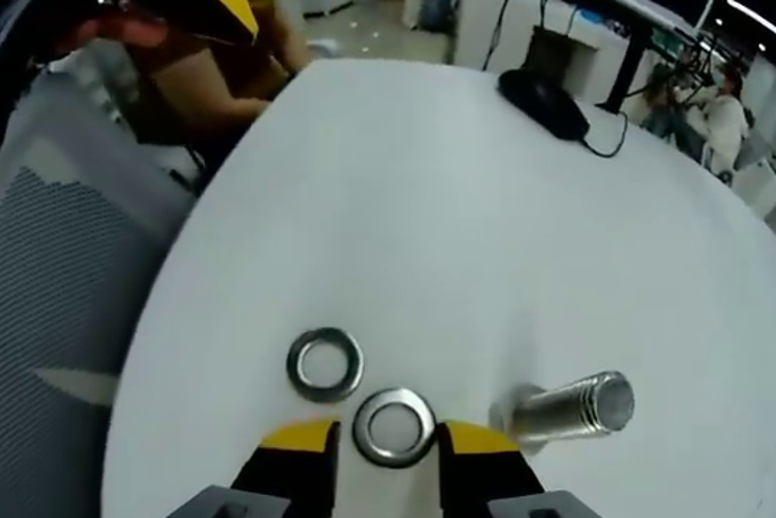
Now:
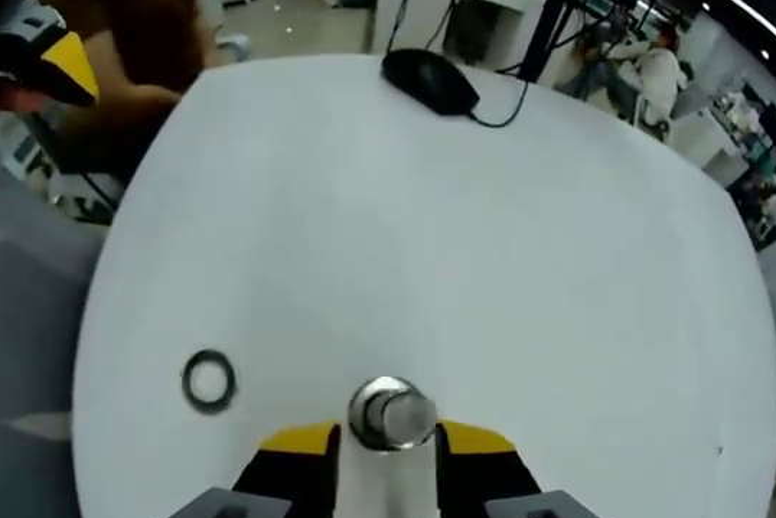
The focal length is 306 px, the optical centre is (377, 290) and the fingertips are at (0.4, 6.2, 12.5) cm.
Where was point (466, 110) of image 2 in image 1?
[579, 136]
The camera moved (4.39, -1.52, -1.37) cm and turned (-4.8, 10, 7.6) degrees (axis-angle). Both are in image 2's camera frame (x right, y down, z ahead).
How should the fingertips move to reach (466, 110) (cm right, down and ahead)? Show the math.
Same point in image 1: (579, 136)
Lens distortion: too large to triangulate
Estimated depth ≈ 23.7 cm
Right of the camera ≈ 8.2 cm
Down from the camera ≈ -16.5 cm
Offset = (right, down, depth) − fingertips = (8.2, -16.5, 23.7) − (0.4, 6.2, 12.5) = (7.8, -22.7, 11.2) cm
Between the fingers? no
